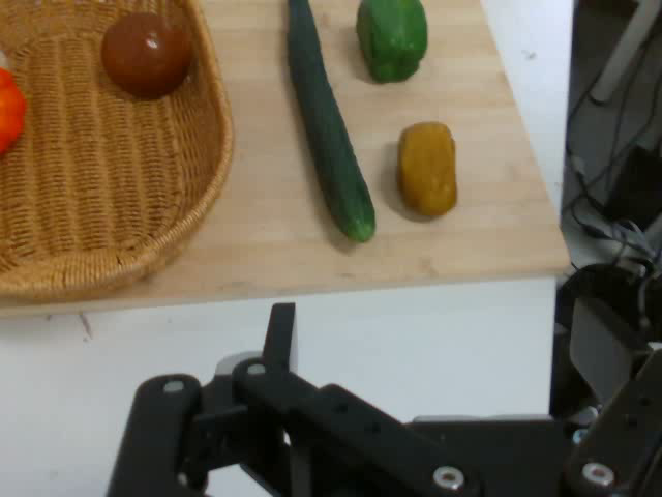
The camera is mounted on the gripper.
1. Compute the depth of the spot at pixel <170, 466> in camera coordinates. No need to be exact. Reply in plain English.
The spot at pixel <170, 466> is at a depth of 10 cm.
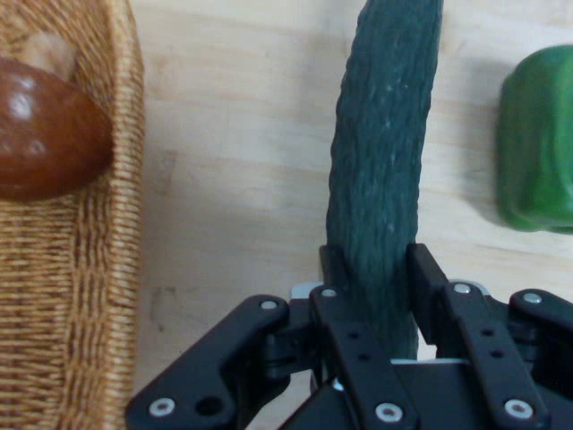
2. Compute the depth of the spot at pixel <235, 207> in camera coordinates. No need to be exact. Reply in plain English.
The spot at pixel <235, 207> is at a depth of 27 cm.
